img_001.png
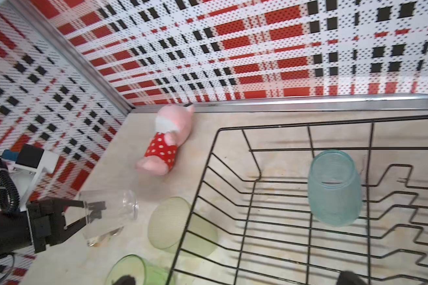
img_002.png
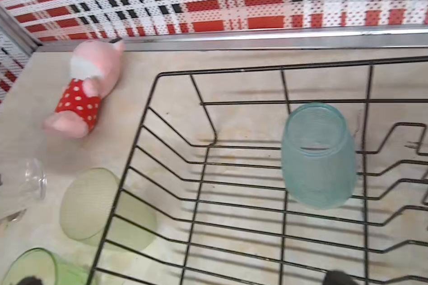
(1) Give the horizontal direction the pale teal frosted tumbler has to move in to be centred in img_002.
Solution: Left.
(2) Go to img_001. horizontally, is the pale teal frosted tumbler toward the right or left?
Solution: Right.
